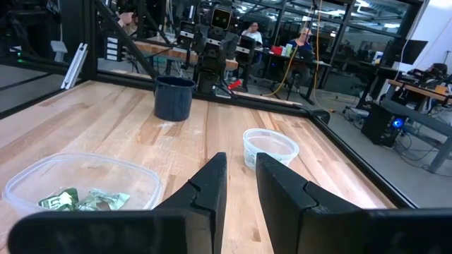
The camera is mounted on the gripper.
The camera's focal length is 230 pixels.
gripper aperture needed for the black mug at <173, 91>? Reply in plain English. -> 8.4 centimetres
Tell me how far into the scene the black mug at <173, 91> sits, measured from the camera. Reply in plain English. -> Roughly 51.6 centimetres from the viewpoint.
